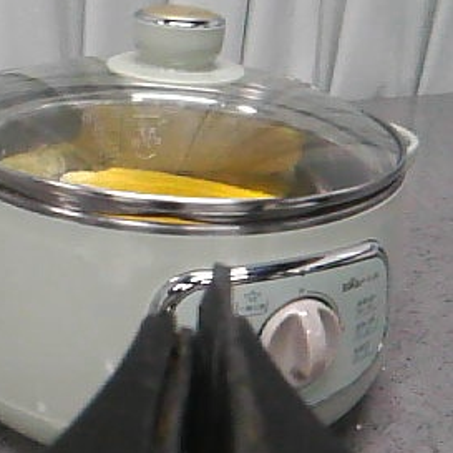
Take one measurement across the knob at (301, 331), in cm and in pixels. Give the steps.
Real span ≈ 3.2 cm
Edge pixels: (284, 305), (325, 367)
Apparent span = √((325 - 284)² + (367 - 305)²) = 74 px
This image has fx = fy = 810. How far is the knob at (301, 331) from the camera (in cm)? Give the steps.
Depth = focal length · real span / apparent span = 810 · 3.2 / 74 = 35.0 cm
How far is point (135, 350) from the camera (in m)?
0.11
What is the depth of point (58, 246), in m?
0.33
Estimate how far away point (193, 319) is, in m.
0.32
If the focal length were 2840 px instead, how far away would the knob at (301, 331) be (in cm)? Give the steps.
Depth = focal length · real span / apparent span = 2840 · 3.2 / 74 = 122.8 cm
